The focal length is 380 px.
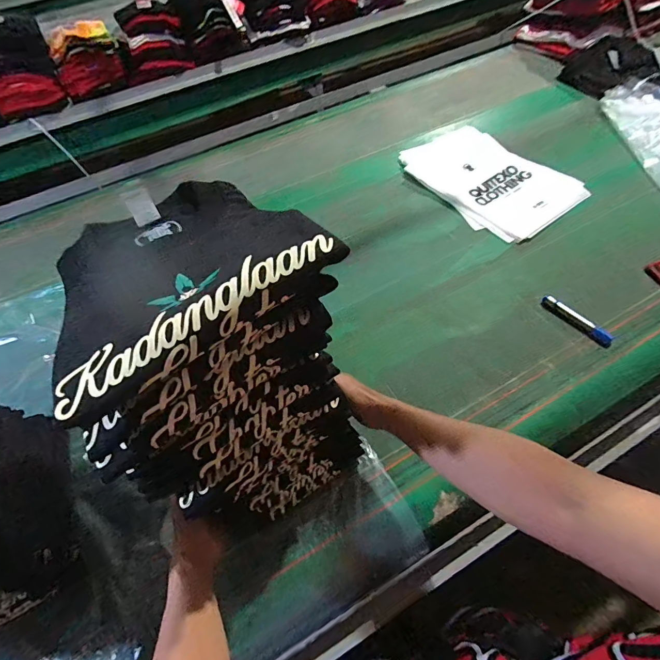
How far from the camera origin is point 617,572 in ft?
1.052

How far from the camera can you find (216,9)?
1.464 meters

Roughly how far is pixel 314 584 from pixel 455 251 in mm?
744

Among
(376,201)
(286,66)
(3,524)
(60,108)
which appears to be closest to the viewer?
(3,524)

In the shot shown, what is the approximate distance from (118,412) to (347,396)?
331 millimetres

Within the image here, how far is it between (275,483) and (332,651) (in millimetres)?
239

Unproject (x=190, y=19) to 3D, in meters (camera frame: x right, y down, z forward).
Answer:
(-0.534, -1.182, 1.474)

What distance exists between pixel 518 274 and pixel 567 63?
3.193 feet

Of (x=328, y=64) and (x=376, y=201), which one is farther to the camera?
(x=328, y=64)

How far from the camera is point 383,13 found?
1.849 metres

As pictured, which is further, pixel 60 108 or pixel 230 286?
pixel 60 108

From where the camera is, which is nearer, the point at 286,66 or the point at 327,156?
the point at 327,156

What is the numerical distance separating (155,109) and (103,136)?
24.4 centimetres

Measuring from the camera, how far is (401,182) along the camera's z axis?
106.7 centimetres

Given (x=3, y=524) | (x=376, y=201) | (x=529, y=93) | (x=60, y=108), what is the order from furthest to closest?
(x=60, y=108), (x=529, y=93), (x=376, y=201), (x=3, y=524)

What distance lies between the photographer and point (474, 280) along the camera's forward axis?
0.863 metres

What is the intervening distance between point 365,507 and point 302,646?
19.6cm

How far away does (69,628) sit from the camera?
1.722 ft

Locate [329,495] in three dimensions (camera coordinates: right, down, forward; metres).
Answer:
(-0.002, 0.258, 0.594)

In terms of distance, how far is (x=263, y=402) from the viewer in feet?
1.220

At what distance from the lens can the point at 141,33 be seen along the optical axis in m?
1.473

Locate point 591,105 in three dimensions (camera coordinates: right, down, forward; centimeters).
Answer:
(79.2, -68.0, 119.9)

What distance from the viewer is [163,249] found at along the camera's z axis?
1.181 feet
